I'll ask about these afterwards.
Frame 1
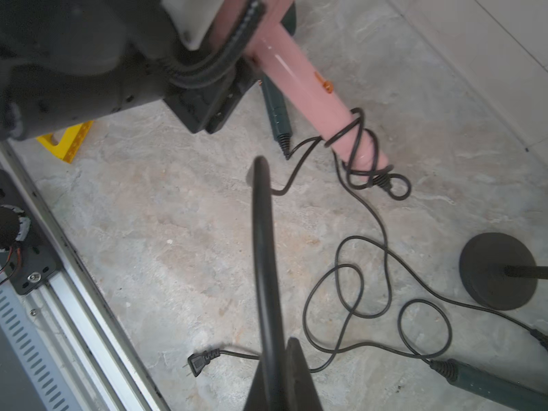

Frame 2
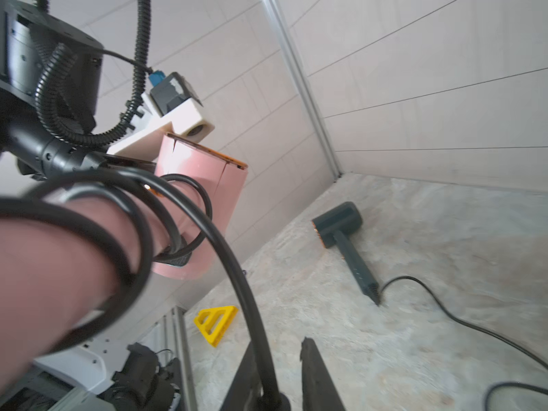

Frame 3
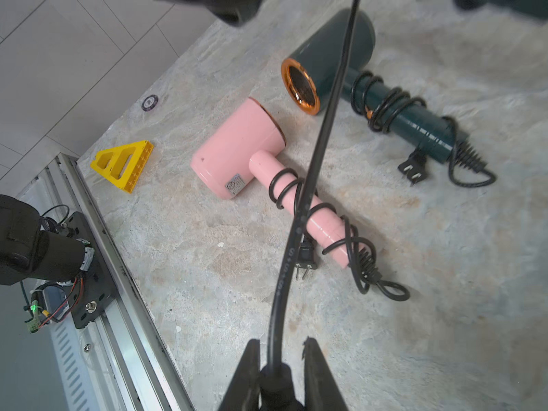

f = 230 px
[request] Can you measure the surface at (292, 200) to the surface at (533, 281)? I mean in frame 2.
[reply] Around 25.5 inches, point to point.
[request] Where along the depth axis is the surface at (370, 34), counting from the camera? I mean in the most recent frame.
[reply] I'd say 12.1 inches.
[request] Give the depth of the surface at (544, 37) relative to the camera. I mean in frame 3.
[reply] It's roughly 10.9 inches from the lens.
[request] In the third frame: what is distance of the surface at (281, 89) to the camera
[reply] Roughly 15.6 inches.
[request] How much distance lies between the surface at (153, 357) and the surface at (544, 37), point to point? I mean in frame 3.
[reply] ~23.6 inches
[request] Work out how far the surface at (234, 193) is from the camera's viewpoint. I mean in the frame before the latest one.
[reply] Somewhere near 8.6 inches.
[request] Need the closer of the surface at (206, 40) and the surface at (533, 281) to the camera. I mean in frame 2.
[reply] The surface at (533, 281) is closest.
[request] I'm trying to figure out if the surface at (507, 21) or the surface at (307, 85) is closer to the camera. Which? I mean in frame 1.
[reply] Pretty sure it's the surface at (307, 85).
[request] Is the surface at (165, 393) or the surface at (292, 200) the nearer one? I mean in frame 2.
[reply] It's the surface at (165, 393).
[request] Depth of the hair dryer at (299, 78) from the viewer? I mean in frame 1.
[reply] It's about 8.6 inches away.
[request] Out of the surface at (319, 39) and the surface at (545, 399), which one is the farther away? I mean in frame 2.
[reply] The surface at (319, 39).
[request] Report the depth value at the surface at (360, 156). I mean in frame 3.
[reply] It's 11.7 inches away.
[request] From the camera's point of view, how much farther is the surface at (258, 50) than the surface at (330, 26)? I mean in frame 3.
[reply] My estimate is 6.1 inches.
